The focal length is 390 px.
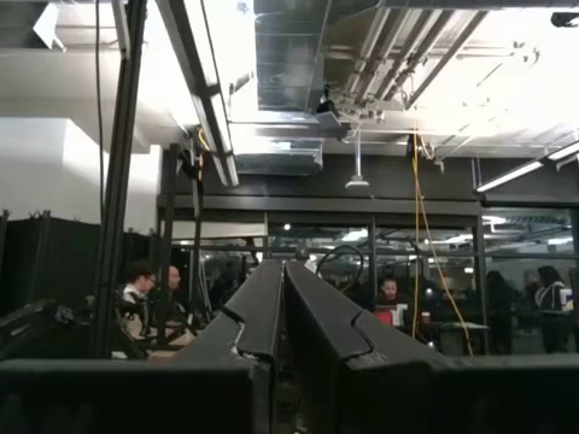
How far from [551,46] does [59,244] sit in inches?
169.23

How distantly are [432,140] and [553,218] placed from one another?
63.89 inches

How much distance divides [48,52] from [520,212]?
501.4 centimetres

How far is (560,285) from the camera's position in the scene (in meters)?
4.13

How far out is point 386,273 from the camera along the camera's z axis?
4.52 meters

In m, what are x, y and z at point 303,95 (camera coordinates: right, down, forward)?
(0.107, -1.006, 3.289)

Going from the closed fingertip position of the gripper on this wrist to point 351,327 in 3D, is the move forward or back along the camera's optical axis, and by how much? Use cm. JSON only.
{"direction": "back", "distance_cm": 3.9}

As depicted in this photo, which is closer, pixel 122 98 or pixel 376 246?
pixel 122 98

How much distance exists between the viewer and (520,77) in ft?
11.78

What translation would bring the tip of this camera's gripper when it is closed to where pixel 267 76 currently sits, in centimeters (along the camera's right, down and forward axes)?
(-17.8, -110.1, 291.5)

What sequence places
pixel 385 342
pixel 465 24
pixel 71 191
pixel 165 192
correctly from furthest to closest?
pixel 165 192 > pixel 71 191 > pixel 465 24 > pixel 385 342

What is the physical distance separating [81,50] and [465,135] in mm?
3858

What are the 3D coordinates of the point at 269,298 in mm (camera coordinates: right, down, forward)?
(-4, 17, 81)

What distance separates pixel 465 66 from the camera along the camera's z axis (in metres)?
3.47

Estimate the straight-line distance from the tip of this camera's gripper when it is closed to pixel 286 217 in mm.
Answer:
4520

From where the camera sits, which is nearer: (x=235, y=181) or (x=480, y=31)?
(x=480, y=31)

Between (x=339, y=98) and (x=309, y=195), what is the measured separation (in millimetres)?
1271

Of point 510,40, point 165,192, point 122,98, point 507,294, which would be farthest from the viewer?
point 507,294

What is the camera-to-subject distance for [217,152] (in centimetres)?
341.9

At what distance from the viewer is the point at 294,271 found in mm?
98

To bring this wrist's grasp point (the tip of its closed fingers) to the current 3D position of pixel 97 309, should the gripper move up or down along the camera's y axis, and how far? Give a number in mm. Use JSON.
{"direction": "down", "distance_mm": 174}

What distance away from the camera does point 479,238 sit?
15.205 feet

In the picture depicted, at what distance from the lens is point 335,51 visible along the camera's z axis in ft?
10.57

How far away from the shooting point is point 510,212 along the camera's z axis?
15.462 ft

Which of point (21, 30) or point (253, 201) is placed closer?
point (21, 30)

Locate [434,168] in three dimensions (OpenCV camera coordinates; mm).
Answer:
(1701, -576, 4815)

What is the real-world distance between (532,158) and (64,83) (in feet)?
16.46
